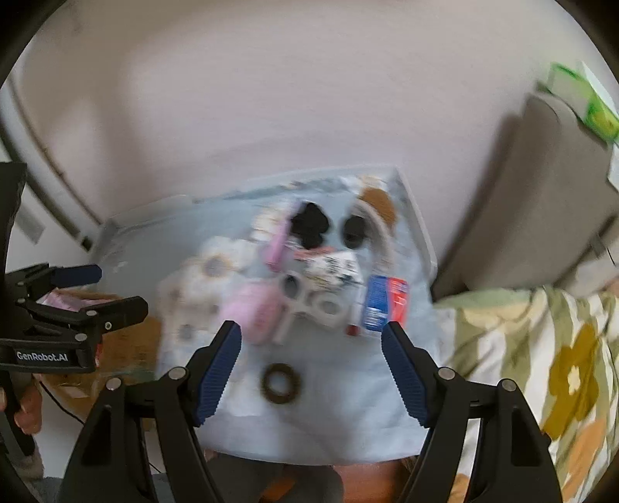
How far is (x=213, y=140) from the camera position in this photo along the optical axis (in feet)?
1.00

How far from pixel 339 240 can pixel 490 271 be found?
31.0 centimetres

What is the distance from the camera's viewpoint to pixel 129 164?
316 millimetres

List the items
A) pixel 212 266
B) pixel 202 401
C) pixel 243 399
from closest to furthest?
pixel 202 401, pixel 243 399, pixel 212 266

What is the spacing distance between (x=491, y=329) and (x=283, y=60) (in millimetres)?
587

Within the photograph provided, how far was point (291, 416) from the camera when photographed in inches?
8.39

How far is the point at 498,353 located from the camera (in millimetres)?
348

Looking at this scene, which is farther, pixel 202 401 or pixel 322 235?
pixel 322 235

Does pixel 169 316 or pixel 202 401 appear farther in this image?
pixel 169 316

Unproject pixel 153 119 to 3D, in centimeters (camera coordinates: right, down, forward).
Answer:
(-23.9, -21.5, 25.6)

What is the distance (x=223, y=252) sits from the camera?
349 mm

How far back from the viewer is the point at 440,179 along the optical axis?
0.35 metres

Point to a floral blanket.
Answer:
[542, 368]

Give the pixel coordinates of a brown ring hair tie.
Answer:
[281,384]

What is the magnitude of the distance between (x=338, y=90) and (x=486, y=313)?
48.8 cm

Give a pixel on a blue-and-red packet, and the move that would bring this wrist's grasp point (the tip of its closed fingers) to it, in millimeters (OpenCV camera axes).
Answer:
(385, 306), offset (78, 11, 111)

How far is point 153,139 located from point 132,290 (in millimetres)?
263

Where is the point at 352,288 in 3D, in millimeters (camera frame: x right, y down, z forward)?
(49, 32, 277)

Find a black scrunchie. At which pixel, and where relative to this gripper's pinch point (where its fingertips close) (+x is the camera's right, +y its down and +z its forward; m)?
[310,226], offset (-0.002, -0.081, 0.179)

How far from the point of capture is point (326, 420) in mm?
207

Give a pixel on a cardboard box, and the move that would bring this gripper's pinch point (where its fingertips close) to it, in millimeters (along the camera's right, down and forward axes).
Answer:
(128, 341), offset (-220, 60, 83)

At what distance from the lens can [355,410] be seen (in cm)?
20.8

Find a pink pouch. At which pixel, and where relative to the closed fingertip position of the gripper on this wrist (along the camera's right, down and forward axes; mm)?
(253, 312), offset (-65, 22, 133)
